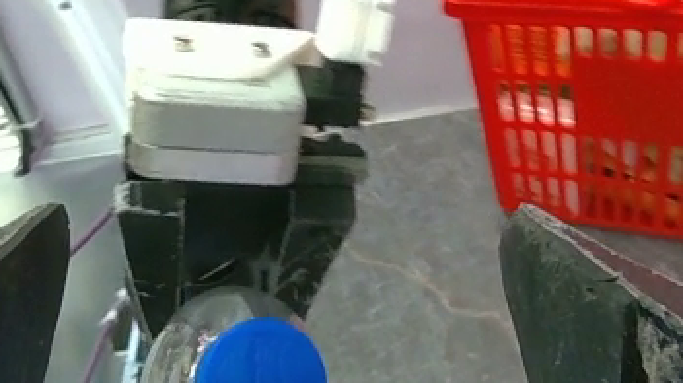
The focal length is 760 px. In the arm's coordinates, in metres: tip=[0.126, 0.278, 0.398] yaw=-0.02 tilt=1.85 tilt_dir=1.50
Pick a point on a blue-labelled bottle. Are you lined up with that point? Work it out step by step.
Blue-labelled bottle: pixel (234, 378)
Going straight down, the gripper lands at: (317, 365)
Gap right in the picture ≈ -0.018 m
Gap up in the picture ≈ -0.003 m
Picture right, in the arm's axes = (cos(yaw), sin(yaw)) = (cos(-0.02), sin(-0.02)) = (1.000, -0.020)
Picture up, in the arm's axes = (-sin(yaw), cos(yaw)) = (0.020, 1.000)
Move = gap right × picture right + gap up × picture up = -0.018 × (1.000, -0.020) + (-0.003) × (0.020, 1.000) = (-0.018, -0.003) m
Goal = tip + move = (0.126, 0.278) + (-0.018, -0.003) = (0.108, 0.275) m
Length of the move = √((-0.018)² + (-0.003)²) = 0.018 m
Lined up (within 0.02 m)? 0.018 < 0.02, so yes
